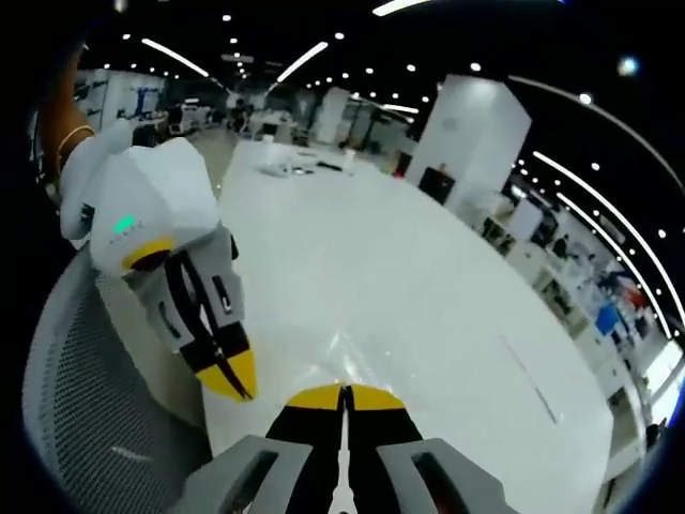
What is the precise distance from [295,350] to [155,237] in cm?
21.6

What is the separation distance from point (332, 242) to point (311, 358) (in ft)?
0.890

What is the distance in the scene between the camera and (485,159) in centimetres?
178.9

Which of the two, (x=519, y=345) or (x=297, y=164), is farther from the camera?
(x=297, y=164)

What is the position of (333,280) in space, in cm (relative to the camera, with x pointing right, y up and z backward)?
(-1.8, -1.9, -38.5)

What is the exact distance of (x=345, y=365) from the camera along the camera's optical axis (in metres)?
0.266

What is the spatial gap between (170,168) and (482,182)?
256.0 centimetres

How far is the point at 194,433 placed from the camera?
0.459 feet

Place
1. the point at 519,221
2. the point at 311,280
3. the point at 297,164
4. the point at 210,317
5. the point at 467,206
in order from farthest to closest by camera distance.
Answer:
the point at 467,206 → the point at 519,221 → the point at 297,164 → the point at 311,280 → the point at 210,317

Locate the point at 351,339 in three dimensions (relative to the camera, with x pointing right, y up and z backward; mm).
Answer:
(11, -98, -301)

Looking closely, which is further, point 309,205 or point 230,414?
point 309,205

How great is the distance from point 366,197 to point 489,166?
1957 mm

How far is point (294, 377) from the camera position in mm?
233

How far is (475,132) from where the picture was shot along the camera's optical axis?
1697mm

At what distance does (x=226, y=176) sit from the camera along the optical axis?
0.580 m

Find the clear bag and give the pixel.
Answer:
[359,359]

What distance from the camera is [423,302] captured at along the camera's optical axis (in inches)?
16.52

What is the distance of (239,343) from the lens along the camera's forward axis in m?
0.142

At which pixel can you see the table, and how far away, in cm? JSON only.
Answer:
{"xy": [428, 277], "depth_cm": 49.9}
